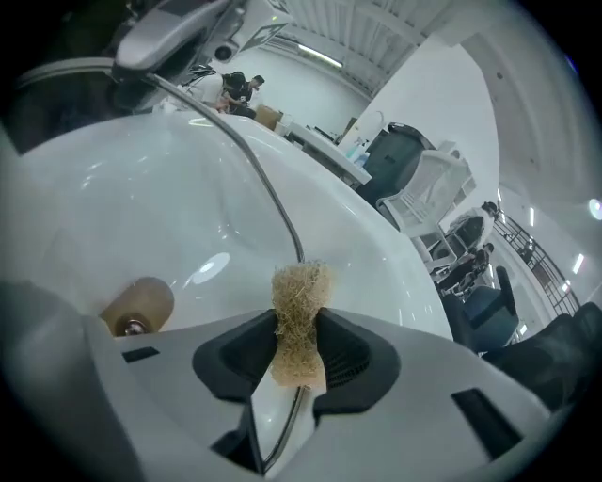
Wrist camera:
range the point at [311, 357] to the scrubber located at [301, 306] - 4.7 centimeters
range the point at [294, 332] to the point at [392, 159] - 132.0 centimeters
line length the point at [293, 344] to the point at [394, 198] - 112.8 centimeters
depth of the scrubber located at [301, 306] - 9.7 centimeters
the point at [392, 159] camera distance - 93.1 centimeters
